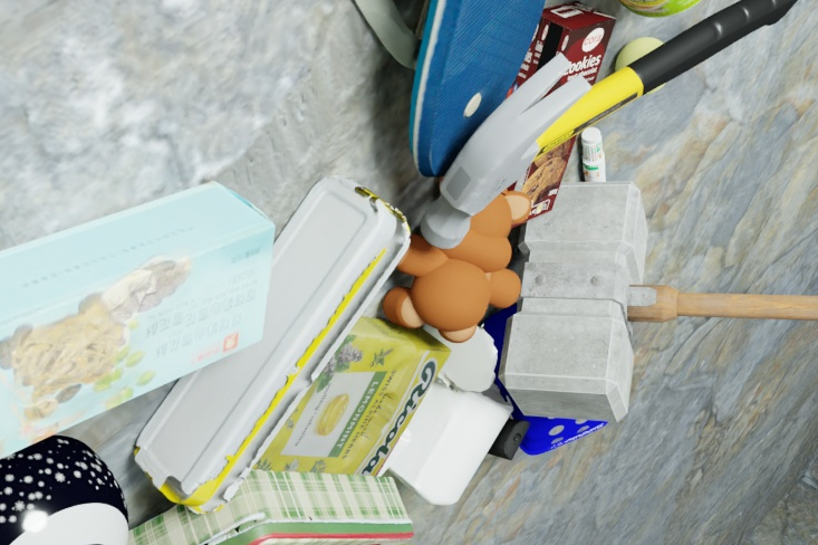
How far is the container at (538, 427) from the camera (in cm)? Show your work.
Edge pixels: (483, 321), (575, 440)
True span ~ 12.8 cm
Span in the image = sqrt((575 - 483)**2 + (440 - 321)**2) = 150 px
Focal length ~ 1020 px
Depth = focal length * true span / span in the image = 1020 * 12.8 / 150 = 87.0 cm
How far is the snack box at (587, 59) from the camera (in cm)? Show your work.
Edge pixels: (601, 11), (529, 216)
True span ~ 14.6 cm
Span in the image = sqrt((601 - 529)**2 + (216 - 11)**2) = 217 px
Depth = focal length * true span / span in the image = 1020 * 14.6 / 217 = 68.6 cm
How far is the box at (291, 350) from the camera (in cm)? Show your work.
Edge pixels: (377, 196), (165, 498)
True span ~ 21.2 cm
Span in the image = sqrt((377 - 165)**2 + (498 - 196)**2) = 369 px
Depth = focal length * true span / span in the image = 1020 * 21.2 / 369 = 58.6 cm
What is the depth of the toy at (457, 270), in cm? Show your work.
Edge pixels: (387, 318), (528, 198)
True span ~ 12.4 cm
Span in the image = sqrt((528 - 387)**2 + (318 - 198)**2) = 185 px
Depth = focal length * true span / span in the image = 1020 * 12.4 / 185 = 68.4 cm
